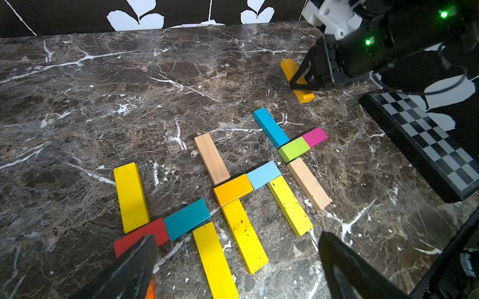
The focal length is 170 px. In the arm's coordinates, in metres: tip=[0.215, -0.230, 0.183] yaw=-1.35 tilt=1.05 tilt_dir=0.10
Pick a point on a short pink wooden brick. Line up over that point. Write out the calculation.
Short pink wooden brick: at (314, 135)
Going straight down, the gripper lands at: (212, 251)
Gap right in the image ≈ 0.205 m
Gap up in the image ≈ 0.202 m
Image right, in the arm's axes = (cos(yaw), sin(yaw)) = (cos(-1.35), sin(-1.35)) = (0.219, -0.976)
Image up, in the arm's axes = (-sin(yaw), cos(yaw)) = (0.976, 0.219)
Move = gap right × image right + gap up × image up = 0.205 × (0.219, -0.976) + 0.202 × (0.976, 0.219) = (0.242, -0.156) m
Target = tip + move = (0.215, -0.230) + (0.242, -0.156) = (0.457, -0.386) m
Distance to move = √(0.242² + (-0.156)²) = 0.288 m
Lined up before the move (within 0.02 m)? 0.288 ≥ 0.02, so no
